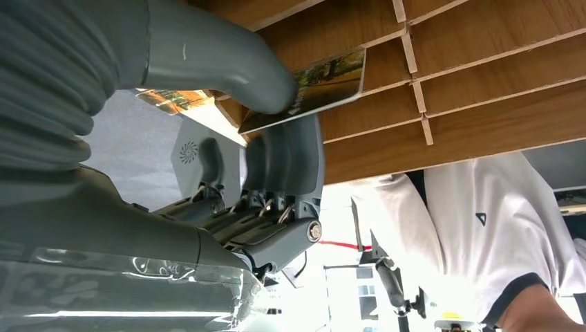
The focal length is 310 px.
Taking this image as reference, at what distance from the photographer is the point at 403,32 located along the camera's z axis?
115 mm

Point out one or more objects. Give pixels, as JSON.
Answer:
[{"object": "printed card", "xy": [325, 86]}]

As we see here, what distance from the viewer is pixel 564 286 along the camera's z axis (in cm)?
57.6
